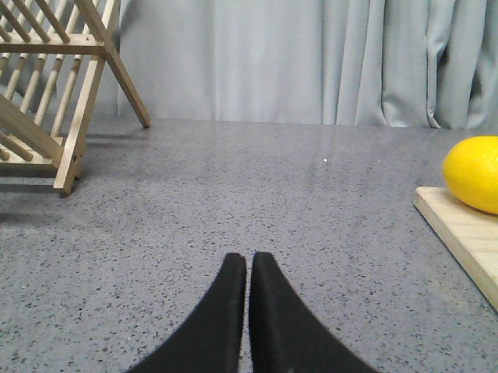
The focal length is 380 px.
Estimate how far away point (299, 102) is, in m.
0.689
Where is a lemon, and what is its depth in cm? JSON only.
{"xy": [471, 163], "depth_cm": 32.1}
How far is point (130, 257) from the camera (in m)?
0.292
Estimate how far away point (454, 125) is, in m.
0.685
